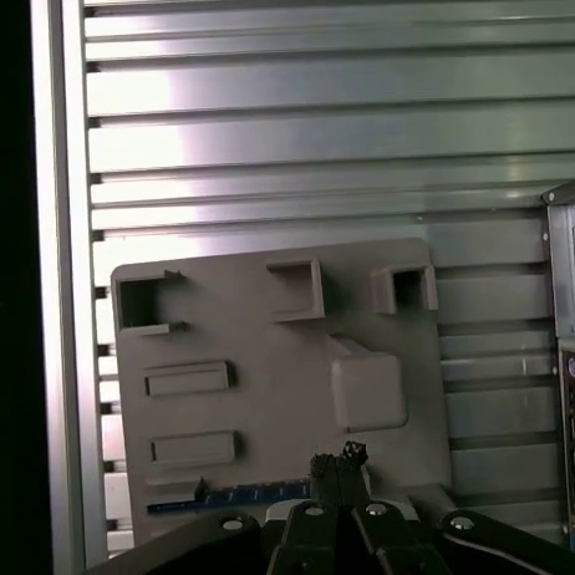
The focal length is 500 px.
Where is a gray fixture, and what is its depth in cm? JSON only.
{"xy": [281, 365], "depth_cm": 33.2}
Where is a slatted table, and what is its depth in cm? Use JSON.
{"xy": [281, 127], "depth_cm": 34.4}
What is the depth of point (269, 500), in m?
0.308
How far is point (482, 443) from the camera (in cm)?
34.2
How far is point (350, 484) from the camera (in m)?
0.141
